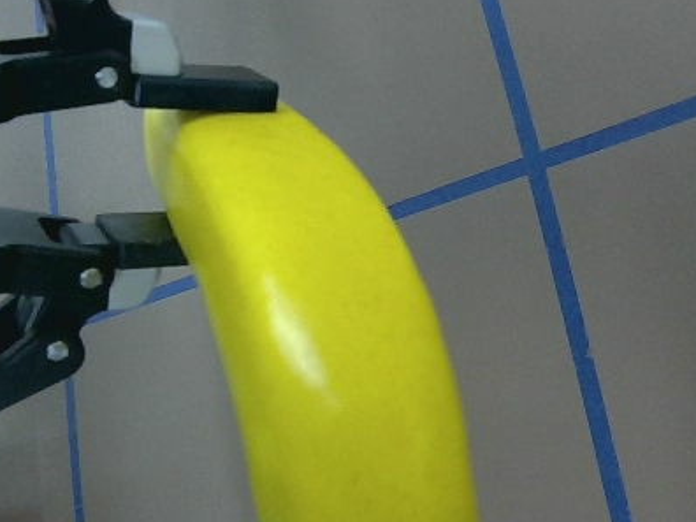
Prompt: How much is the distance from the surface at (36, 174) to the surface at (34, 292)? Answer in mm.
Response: Somewhere around 546 millimeters.

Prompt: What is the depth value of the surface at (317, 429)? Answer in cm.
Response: Its depth is about 13.5 centimeters.

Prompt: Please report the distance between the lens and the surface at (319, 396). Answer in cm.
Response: Close to 13.6 centimeters.

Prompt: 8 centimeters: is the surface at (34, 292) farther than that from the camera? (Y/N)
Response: Y

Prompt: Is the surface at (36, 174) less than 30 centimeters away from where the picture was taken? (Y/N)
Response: N

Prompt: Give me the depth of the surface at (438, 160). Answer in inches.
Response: I'd estimate 18.5 inches.

